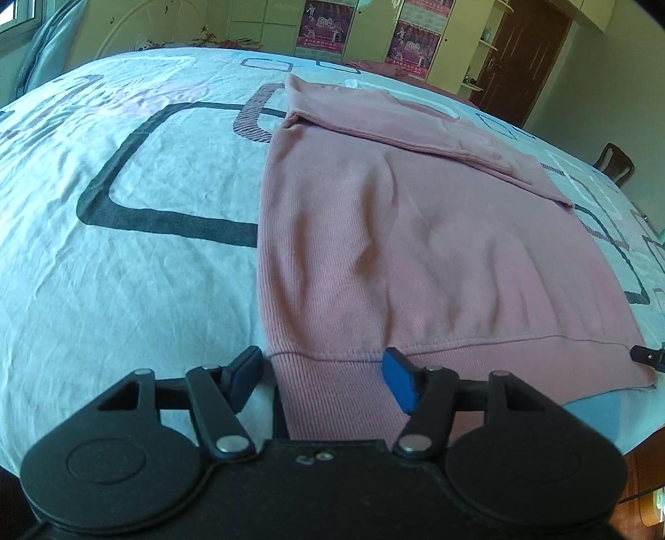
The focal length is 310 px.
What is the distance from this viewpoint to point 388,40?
6.364 feet

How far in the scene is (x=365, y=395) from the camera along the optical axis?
141 mm

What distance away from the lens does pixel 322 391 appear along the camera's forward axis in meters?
0.14

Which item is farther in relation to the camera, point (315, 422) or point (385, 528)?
point (315, 422)

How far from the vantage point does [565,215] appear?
14.78 inches

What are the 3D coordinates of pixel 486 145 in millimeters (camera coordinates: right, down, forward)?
(271, -231, 435)

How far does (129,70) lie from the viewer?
15.10 inches

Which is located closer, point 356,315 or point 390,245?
point 356,315

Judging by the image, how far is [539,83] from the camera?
7.783ft

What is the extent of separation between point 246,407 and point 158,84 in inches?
18.93

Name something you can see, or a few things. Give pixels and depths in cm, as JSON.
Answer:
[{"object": "bed", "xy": [125, 249], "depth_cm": 16.0}, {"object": "ribbed hem", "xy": [341, 391], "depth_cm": 14.0}, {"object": "pink ribbed sweater", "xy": [416, 249], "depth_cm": 21.8}]

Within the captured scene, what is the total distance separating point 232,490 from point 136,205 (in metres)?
0.20

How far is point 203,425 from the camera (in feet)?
0.21

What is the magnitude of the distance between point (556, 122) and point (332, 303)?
3808 millimetres

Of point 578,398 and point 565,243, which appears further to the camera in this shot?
point 565,243

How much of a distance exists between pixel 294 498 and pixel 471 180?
0.38 metres

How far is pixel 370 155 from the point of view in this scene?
0.995ft

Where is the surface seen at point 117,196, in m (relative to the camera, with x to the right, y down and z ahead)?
(-0.155, -0.064, 0.186)
